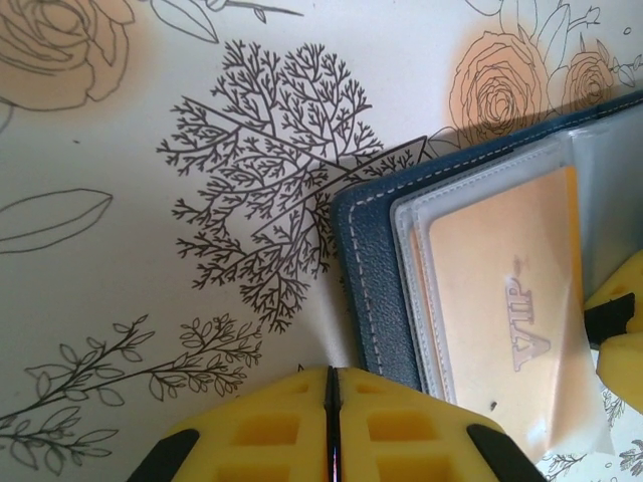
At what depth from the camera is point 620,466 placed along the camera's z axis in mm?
175

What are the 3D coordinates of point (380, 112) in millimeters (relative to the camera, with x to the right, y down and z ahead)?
(13, -30, 90)

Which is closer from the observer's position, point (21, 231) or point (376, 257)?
point (21, 231)

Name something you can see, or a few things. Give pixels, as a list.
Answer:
- clear sleeve [502,302]

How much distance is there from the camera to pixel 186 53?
0.070 meters

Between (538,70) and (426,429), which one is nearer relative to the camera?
(426,429)

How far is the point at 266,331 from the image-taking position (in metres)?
0.085

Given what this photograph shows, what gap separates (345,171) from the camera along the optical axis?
0.088 m

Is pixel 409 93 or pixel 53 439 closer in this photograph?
pixel 53 439

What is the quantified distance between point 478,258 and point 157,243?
7.4cm

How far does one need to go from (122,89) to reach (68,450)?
0.213 feet

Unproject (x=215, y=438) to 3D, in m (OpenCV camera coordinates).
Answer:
(-0.017, 0.030, 0.060)

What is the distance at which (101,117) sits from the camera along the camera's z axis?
6.5 centimetres

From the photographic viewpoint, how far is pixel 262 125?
0.256ft

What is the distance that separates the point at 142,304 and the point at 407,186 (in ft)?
0.195

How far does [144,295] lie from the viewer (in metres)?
0.073

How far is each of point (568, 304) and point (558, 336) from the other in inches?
0.40

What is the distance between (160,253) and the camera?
0.073m
